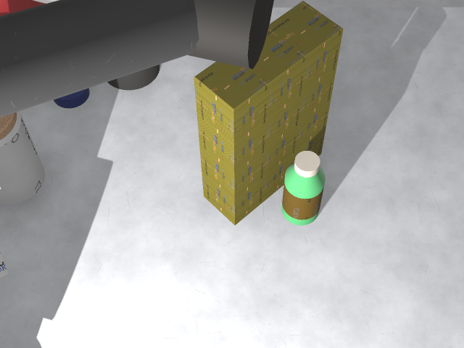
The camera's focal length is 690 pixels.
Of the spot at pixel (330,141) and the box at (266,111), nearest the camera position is the box at (266,111).
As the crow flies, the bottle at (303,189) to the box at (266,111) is 5.0 inches.
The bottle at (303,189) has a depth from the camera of 32.7 inches.
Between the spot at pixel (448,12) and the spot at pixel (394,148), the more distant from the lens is the spot at pixel (448,12).
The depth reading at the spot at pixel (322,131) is 35.8 inches.
